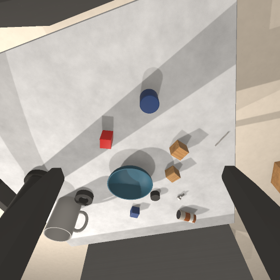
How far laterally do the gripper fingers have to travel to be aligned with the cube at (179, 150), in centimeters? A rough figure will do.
It comes to 10 cm right.

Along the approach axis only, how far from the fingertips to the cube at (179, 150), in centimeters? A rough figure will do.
The cube at (179, 150): 27 cm.

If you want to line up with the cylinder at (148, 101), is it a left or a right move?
right

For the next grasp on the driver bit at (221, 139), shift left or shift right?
Easy: right.

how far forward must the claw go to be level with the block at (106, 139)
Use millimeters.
Roughly 263 mm ahead of the tips.

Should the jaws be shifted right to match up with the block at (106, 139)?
no

